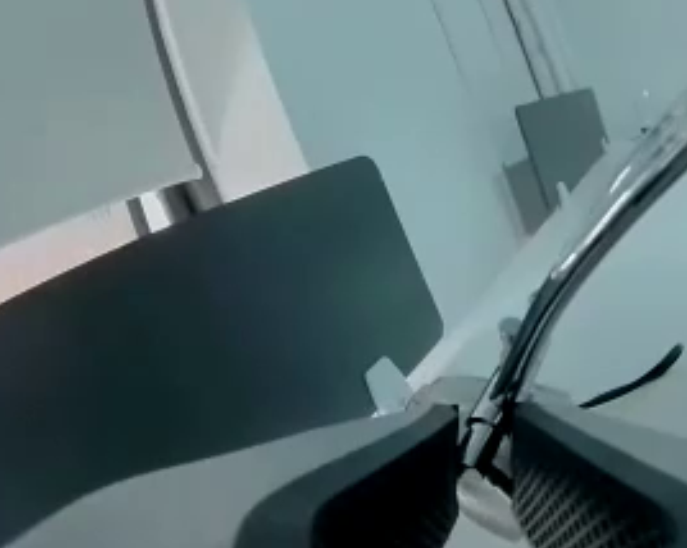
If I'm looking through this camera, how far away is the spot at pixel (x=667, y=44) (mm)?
915 mm

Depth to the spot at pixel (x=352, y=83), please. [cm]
55.8 cm

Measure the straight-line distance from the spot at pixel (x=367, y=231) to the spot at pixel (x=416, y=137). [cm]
31.7 cm

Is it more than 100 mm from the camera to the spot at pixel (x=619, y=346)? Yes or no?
yes

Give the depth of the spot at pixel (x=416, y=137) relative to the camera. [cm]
64.5 cm

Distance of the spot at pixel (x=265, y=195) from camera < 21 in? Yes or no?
yes

